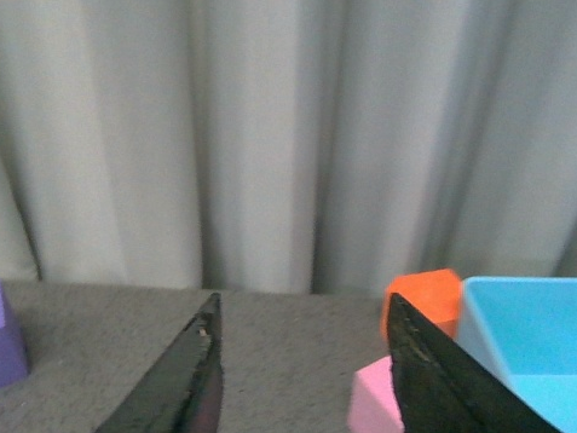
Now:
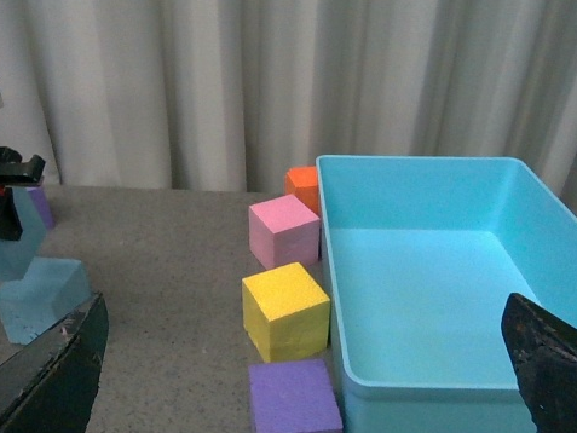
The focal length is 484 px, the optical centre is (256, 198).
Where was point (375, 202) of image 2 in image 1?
[539, 340]
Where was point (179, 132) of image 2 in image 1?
[217, 209]
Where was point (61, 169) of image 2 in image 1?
[38, 258]
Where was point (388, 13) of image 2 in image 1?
[555, 38]
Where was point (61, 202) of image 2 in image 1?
[39, 318]
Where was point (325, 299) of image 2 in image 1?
out of view
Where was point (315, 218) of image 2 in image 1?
hidden
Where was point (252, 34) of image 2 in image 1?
[337, 68]
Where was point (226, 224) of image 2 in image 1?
[298, 365]
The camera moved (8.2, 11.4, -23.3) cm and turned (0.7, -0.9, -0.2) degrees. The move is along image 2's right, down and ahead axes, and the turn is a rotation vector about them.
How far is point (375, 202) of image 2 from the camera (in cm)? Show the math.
Same point in image 1: (539, 340)
Lens distortion: small
Corrected for the turn = (539, 340) rotated by (-0.7, 0.9, 0.2) degrees = (550, 349)
Disparity in x = 550 − 375 = 175 px
Pixels from centre = 550 − 256 = 294 px
Depth = (focal length × move right − pixels from centre × move ahead) ÷ disparity = (484 × 8.2 − 294 × (-23.3)) ÷ 175 = (3968.8 − (-6850.2)) ÷ 175 = 10819 ÷ 175 = 61.8 cm
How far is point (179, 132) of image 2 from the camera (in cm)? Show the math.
Same point in image 1: (217, 209)
Lens distortion: small
Corrected for the turn = (217, 209) rotated by (-0.7, 0.9, 0.2) degrees = (225, 215)
Disparity in y = 215 − 132 = 83 px
Pixels from centre = 215 − 198 = 17 px
Depth = (focal length × move down − pixels from centre × move ahead) ÷ disparity = (484 × 11.4 − 17 × (-23.3)) ÷ 83 = (5517.6 − (-396.1)) ÷ 83 = 5913.7 ÷ 83 = 71.2 cm
